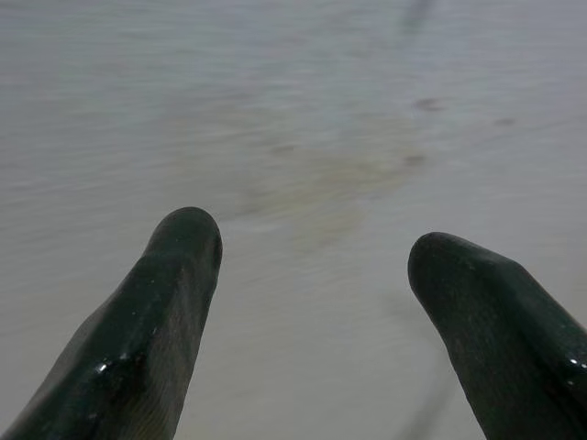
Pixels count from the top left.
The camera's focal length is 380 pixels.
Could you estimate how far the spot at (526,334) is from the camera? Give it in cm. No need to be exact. About 6 centimeters.
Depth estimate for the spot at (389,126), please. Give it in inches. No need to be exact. Roughly 7 inches.
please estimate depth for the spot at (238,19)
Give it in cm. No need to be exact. I'd say 13 centimeters.
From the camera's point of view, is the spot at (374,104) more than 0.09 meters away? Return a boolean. true
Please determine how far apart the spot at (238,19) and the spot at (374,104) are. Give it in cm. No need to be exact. That's roughly 7 centimeters.
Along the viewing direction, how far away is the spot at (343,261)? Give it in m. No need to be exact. Around 0.20 meters.
